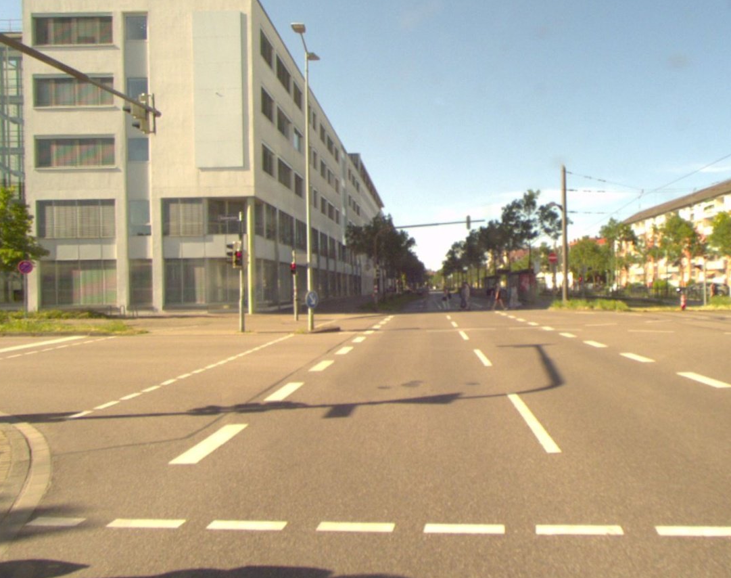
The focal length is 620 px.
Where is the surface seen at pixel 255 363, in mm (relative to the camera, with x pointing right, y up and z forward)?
(-2424, -1687, 14297)

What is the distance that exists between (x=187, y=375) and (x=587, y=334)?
39.1 ft

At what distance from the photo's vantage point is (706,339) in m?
15.9

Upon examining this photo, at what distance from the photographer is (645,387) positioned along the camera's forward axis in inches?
356

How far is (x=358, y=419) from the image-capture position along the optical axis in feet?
25.4

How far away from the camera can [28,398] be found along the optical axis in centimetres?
1071

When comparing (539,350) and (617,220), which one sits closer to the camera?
(539,350)

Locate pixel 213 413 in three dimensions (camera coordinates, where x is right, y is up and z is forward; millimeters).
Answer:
(-2040, -1695, 8643)

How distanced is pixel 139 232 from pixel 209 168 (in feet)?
22.3

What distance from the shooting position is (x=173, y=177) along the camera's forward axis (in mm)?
36845

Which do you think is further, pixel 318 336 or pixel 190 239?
pixel 190 239

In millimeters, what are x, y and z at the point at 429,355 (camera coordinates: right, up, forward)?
(1536, -1578, 14374)

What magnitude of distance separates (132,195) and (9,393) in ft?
91.1

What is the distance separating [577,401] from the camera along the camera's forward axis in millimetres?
8193

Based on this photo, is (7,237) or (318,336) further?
(7,237)

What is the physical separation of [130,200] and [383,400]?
3222 centimetres

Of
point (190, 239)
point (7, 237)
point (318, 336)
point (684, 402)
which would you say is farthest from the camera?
point (190, 239)

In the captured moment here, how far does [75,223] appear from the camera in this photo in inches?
1476

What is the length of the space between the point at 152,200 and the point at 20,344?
18225 mm

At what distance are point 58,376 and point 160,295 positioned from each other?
24.5 m

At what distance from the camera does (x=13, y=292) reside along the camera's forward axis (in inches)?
1678

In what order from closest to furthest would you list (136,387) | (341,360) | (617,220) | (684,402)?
(684,402) → (136,387) → (341,360) → (617,220)

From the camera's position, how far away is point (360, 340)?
61.2 ft
